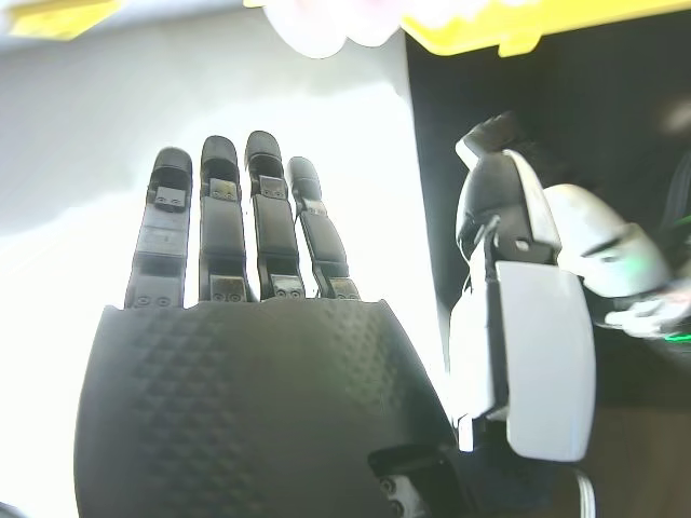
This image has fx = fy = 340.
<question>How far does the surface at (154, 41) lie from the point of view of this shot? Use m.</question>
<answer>Roughly 0.281 m from the viewpoint.</answer>
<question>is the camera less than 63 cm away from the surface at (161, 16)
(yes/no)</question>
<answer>Yes</answer>
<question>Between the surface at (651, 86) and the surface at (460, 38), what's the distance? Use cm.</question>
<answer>Roughly 39.2 cm.</answer>
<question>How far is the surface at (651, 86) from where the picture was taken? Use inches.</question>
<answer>The depth is 17.9 in.</answer>
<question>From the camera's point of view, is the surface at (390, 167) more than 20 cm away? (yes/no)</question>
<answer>Yes</answer>
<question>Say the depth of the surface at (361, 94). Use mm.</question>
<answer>It's roughly 408 mm from the lens.</answer>
